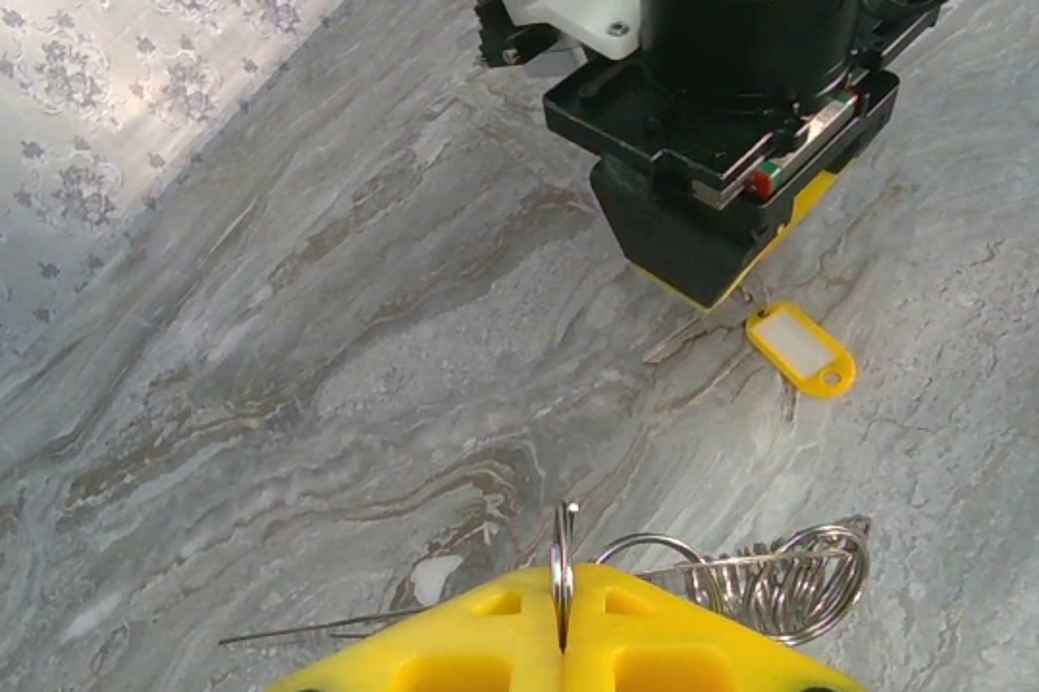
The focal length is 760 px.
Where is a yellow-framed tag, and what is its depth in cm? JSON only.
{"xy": [789, 338], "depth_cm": 28.2}
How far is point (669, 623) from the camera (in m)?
0.07
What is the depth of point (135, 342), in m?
0.47
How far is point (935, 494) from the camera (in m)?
0.23
